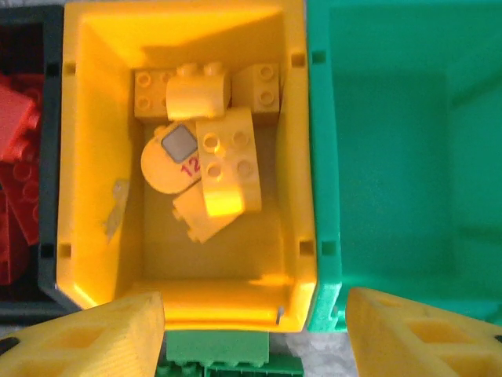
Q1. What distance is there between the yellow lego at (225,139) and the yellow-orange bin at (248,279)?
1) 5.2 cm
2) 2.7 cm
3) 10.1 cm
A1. 3)

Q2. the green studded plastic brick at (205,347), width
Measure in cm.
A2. 1.9 cm

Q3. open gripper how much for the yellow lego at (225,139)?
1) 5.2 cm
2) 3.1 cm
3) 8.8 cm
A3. 2)

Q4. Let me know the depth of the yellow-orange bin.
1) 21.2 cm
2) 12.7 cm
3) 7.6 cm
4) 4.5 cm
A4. 1)

